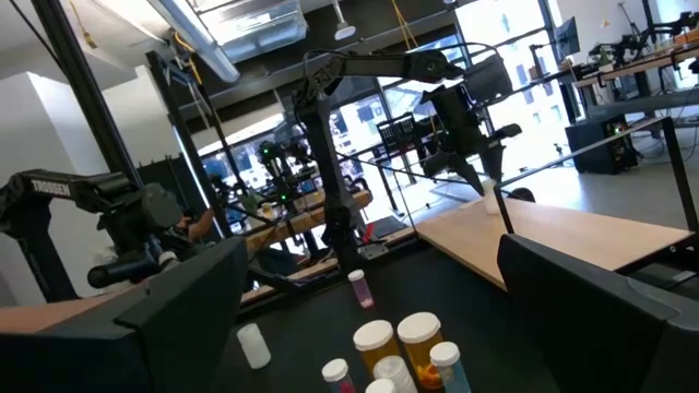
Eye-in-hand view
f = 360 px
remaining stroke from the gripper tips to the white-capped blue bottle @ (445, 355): 6.0 in
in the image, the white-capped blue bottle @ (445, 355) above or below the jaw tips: below
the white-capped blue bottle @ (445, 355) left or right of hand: right
